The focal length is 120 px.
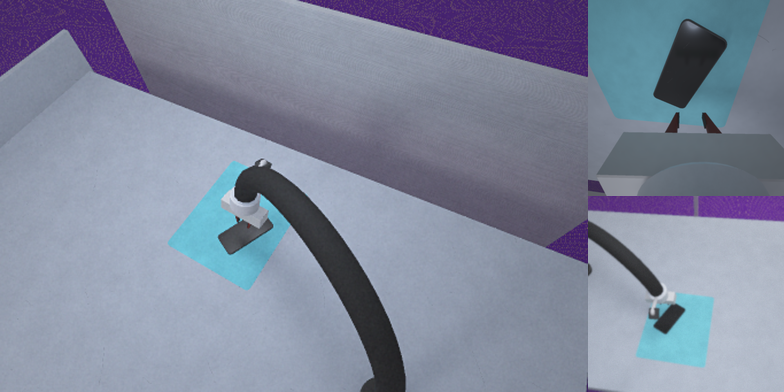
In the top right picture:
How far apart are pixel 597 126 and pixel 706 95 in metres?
0.311

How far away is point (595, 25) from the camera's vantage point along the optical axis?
0.529 ft

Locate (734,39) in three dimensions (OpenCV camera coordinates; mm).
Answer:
(65, -78, 164)

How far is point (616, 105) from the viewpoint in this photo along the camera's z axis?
25.8cm

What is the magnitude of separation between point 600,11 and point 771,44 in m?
0.232

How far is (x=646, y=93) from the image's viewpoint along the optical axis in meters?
0.231

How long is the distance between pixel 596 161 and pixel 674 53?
564 mm

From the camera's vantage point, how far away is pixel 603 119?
29.5cm

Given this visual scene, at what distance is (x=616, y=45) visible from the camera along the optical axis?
0.580 feet

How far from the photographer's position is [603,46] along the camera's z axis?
0.179m

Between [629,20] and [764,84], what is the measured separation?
0.739 ft

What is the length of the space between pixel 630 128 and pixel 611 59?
0.621ft

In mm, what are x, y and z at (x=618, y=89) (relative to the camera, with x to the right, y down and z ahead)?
(-136, -16, 230)

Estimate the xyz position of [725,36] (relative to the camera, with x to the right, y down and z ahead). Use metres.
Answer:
(0.053, -0.082, 0.162)

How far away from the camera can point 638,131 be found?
313 millimetres

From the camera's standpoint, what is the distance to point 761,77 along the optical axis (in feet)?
0.641

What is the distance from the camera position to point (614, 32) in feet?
0.544
